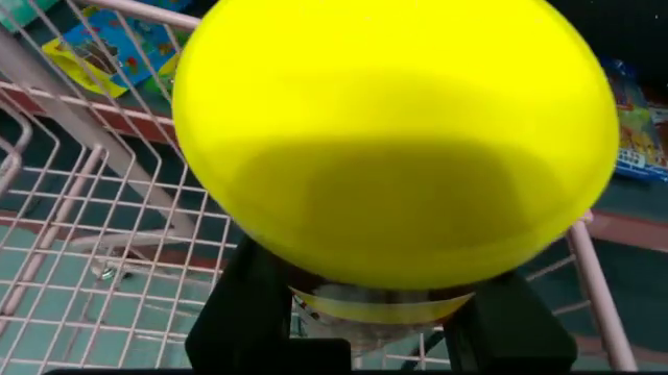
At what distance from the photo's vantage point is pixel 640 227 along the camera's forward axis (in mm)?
442

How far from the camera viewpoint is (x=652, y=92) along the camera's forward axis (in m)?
0.573

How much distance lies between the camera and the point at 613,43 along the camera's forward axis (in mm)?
547

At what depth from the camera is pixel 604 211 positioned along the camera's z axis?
1.433ft

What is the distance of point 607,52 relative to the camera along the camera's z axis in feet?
1.837

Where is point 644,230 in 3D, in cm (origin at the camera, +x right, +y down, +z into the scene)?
(40.8, 5.1, 44.4)

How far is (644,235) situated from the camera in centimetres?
44.8

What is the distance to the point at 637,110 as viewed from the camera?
49.2cm

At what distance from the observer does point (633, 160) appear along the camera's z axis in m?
0.438

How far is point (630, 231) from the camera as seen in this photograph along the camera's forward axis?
446mm

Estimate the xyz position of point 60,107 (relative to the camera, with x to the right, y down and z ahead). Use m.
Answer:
(-0.226, -0.070, 0.283)

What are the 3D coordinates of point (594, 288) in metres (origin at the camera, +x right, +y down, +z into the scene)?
(0.115, 0.042, 0.149)
